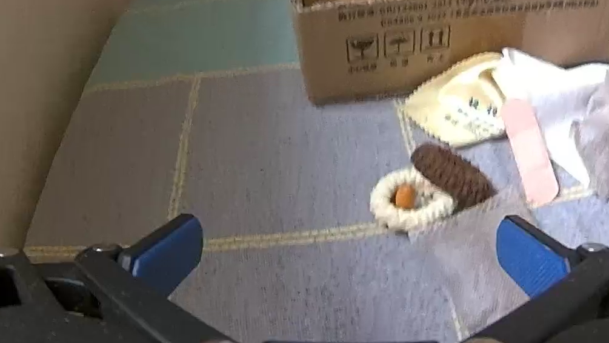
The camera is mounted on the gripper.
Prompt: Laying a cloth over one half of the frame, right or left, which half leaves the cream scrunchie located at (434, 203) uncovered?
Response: left

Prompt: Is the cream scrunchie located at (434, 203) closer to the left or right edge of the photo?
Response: right

